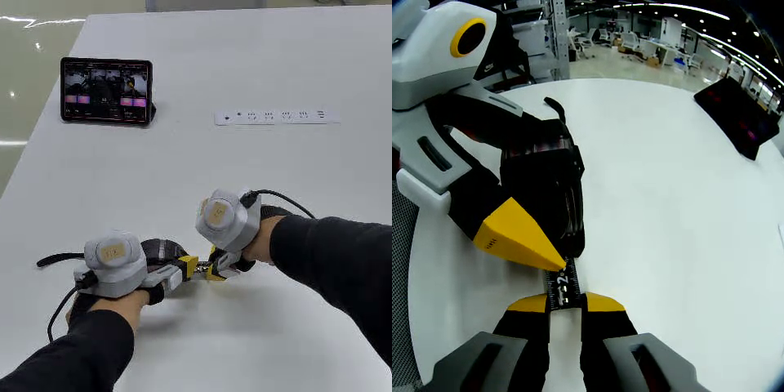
(1) Checking: how far is the tape measure case at <546, 186> from my camera right now?
Solution: 9.1 cm.
(2) Checking: how far is point <626, 66> from my camera right now?
Solution: 255.7 cm.
(3) Checking: how far is point <627, 75> from my camera right now?
Solution: 222.8 cm.
(4) Checking: how far is the short exposed blade at <562, 286> from my camera right now?
Solution: 10.3 cm.
(5) Checking: how far is point <642, 104> from my camera right now?
Solution: 28.2 cm.
(6) Checking: how far is point <704, 135> from my camera right now?
Solution: 25.7 cm.
(7) Point <644, 113> and point <602, 202>: which is further from the camera?
Solution: Point <644, 113>.
(8) What's the camera depth reading for point <505, 217>?
Solution: 7.2 cm.
